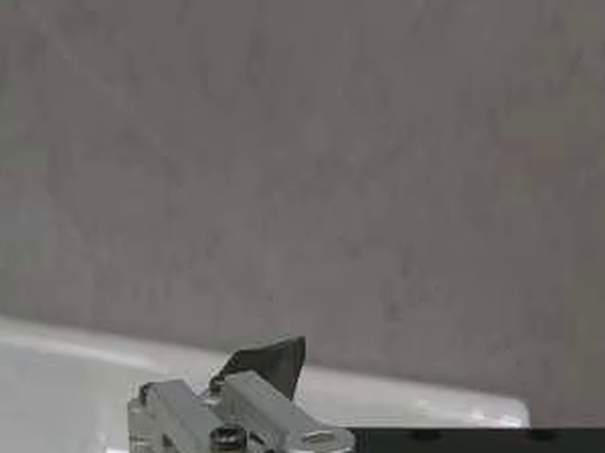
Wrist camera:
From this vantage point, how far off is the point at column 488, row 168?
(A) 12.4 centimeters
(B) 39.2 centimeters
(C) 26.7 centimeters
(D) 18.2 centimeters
(B)
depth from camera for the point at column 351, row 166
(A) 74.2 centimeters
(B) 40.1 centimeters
(B)
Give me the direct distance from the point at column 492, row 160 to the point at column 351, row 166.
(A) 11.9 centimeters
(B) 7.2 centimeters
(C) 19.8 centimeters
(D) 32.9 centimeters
(B)
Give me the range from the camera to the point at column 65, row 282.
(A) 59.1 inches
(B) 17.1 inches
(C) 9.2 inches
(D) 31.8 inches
(B)
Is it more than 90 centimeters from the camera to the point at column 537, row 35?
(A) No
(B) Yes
(A)
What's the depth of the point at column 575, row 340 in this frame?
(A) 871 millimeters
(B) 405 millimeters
(B)
